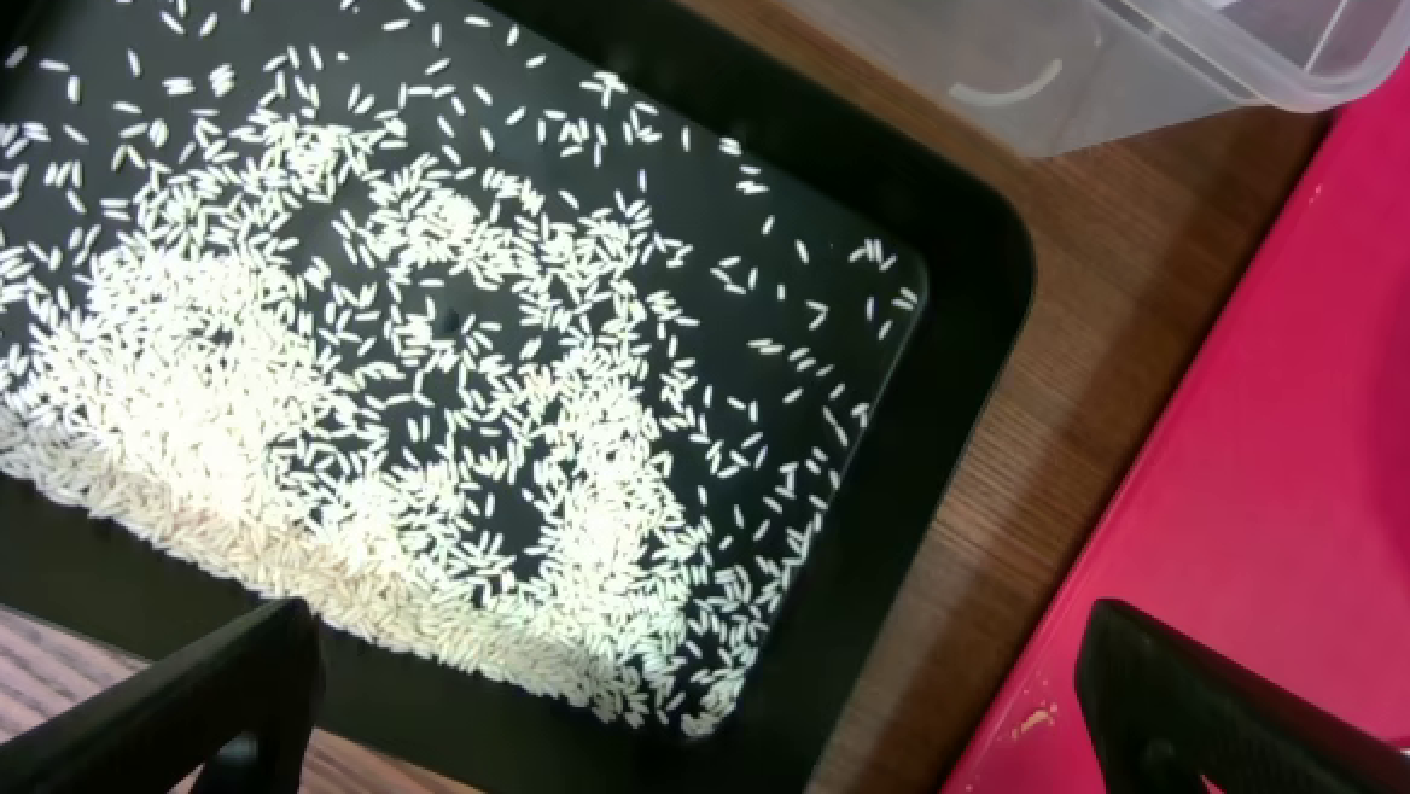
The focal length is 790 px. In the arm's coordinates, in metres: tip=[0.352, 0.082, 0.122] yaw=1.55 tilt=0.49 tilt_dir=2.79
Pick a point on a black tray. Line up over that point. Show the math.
Black tray: at (20, 551)
Spot straight below the gripper: (623, 482)
Offset right in the picture: about -0.140 m
Offset up in the picture: about -0.011 m
Picture right, in the arm's axes = (cos(yaw), sin(yaw)) = (cos(1.55), sin(1.55)) = (0.021, 1.000)
Picture up, in the arm's axes = (-sin(yaw), cos(yaw)) = (-1.000, 0.021)
Move = offset right * picture right + offset up * picture up = -0.140 * (0.021, 1.000) + (-0.011) * (-1.000, 0.021) = (0.008, -0.140) m
New position = tip + move = (0.352, 0.082) + (0.008, -0.140) = (0.360, -0.058) m
Distance to move = sqrt(0.008^2 + (-0.140)^2) = 0.140 m
Lined up already (within 0.02 m)? 0.140 >= 0.02, so no
